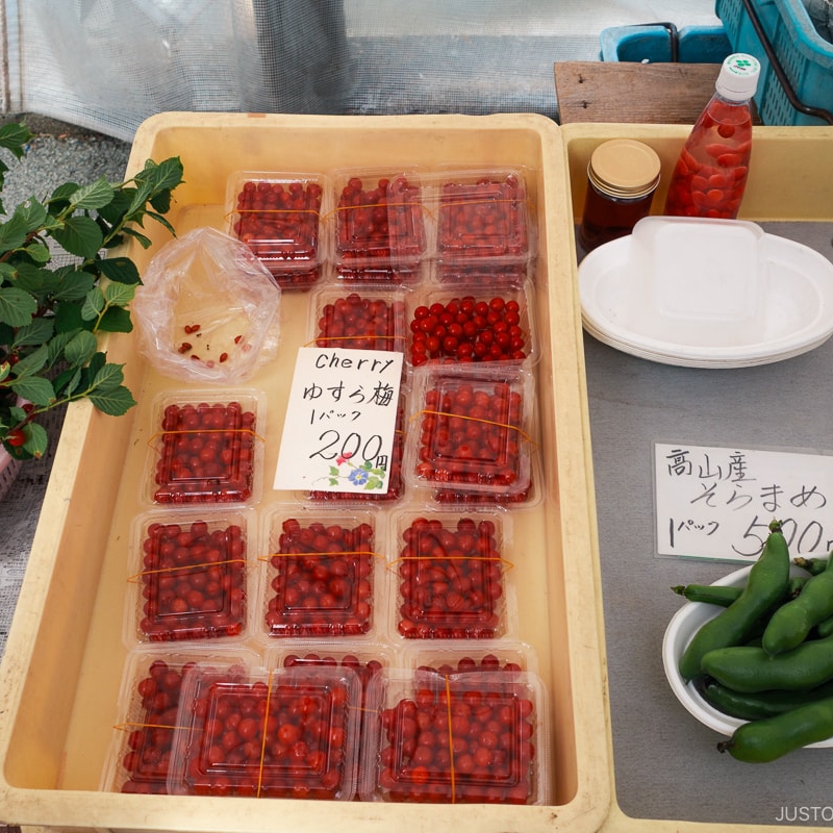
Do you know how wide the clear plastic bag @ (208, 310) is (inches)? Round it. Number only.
6
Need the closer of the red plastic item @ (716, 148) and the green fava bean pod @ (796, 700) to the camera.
green fava bean pod
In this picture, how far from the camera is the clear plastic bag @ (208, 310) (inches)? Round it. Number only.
41
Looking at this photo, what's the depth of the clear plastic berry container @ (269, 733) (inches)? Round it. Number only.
31
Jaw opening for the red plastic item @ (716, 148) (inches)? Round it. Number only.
2
